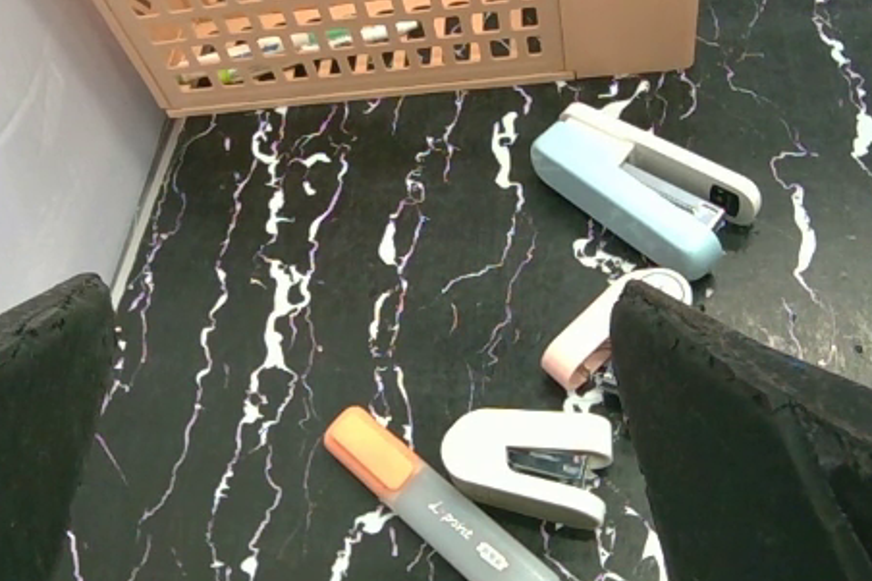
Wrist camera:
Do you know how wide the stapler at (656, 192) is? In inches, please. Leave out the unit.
2.0
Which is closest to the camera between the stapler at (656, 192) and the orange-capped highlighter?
orange-capped highlighter
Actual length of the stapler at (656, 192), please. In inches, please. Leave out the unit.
3.7
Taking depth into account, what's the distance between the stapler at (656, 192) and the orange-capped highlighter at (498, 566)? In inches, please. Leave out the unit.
7.1
